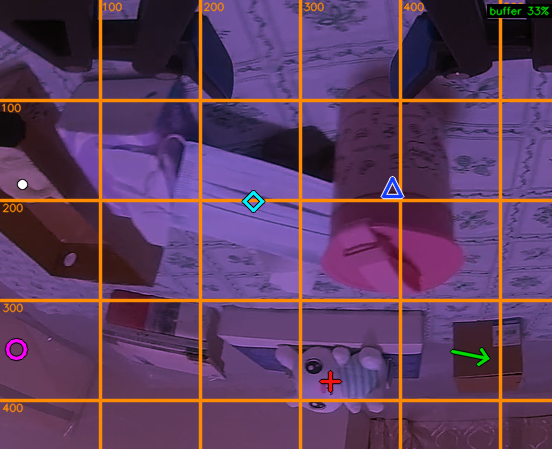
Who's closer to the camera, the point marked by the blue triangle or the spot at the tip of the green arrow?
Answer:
The point marked by the blue triangle.
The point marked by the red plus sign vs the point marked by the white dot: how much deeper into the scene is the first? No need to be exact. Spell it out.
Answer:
Twenty-three centimetres.
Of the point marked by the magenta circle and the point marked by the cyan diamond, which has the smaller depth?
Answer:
The point marked by the cyan diamond.
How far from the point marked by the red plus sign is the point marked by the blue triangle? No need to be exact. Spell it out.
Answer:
Fifty centimetres.
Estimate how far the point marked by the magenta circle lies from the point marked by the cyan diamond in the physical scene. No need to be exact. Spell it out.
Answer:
One hundred fifty-nine centimetres.
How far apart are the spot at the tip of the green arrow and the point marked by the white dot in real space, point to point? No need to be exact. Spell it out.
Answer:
Seventy-three centimetres.
